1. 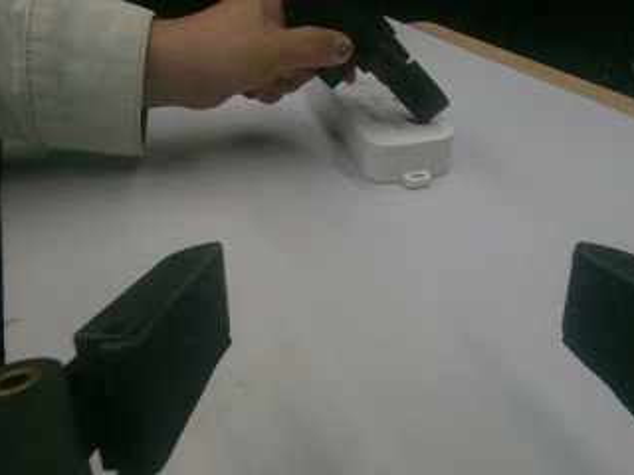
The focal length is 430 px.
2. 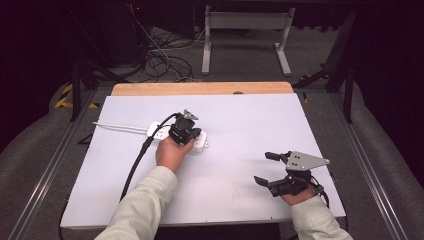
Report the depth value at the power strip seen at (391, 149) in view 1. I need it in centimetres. 29.1 cm
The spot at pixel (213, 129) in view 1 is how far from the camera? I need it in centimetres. 37.7 cm
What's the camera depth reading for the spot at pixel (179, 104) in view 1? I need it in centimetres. 30.9 cm
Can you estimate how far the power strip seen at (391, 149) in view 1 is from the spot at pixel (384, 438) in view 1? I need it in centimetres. 18.7 cm
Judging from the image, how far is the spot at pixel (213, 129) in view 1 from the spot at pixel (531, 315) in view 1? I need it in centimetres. 29.0 cm
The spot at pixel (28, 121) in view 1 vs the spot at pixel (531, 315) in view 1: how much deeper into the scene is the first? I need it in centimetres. 7.6 cm
